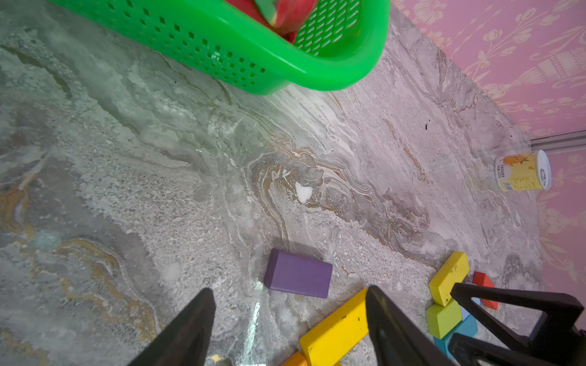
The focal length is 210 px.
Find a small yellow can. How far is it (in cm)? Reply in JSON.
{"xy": [522, 171], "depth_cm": 40.6}
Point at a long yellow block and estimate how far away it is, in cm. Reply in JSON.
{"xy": [336, 333], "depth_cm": 19.1}
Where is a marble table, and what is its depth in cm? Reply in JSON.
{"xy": [159, 189], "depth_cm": 14.9}
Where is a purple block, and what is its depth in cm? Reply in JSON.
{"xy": [298, 273], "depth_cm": 17.9}
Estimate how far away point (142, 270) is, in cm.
13.9
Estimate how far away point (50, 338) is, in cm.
11.6
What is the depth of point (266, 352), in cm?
17.4
